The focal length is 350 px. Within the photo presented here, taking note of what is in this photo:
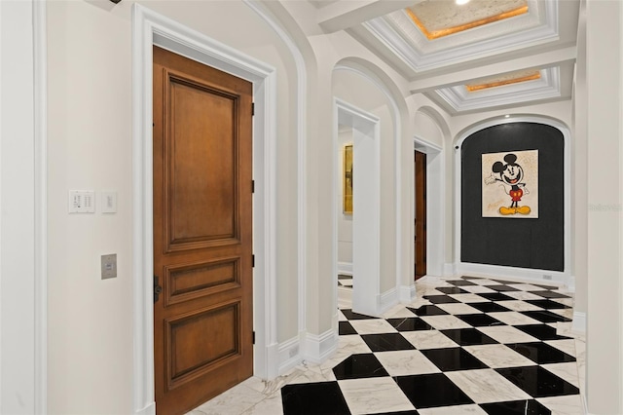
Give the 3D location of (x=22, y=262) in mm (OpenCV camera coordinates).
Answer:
(-1220, 232, 1478)

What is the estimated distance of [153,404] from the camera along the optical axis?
1.95 meters

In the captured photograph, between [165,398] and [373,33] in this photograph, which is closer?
[165,398]

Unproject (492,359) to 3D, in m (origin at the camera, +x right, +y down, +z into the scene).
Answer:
(1.57, 1.33, 3.04)

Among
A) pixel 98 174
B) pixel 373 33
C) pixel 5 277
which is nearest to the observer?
pixel 5 277

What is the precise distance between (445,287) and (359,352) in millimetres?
2985

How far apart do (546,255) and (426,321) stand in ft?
11.3

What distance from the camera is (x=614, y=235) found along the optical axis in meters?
1.88

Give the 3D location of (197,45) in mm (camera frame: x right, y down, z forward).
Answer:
(-709, -1005, 2168)

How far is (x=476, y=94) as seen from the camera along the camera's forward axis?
19.9ft

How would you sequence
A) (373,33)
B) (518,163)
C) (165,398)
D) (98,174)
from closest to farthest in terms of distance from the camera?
(98,174) → (165,398) → (373,33) → (518,163)

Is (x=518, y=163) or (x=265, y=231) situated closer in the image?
(x=265, y=231)

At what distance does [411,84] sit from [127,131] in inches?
155

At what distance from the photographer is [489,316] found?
4199mm

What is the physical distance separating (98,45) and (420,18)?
3.26m

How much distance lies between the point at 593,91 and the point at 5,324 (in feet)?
10.1

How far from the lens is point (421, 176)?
6598 mm

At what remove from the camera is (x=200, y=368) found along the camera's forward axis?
234cm

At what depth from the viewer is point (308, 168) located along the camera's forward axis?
301cm

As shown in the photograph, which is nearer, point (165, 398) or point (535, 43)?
point (165, 398)

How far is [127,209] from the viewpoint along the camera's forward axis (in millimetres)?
1853

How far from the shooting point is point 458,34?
4.05 meters

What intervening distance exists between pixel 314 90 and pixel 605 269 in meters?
2.35
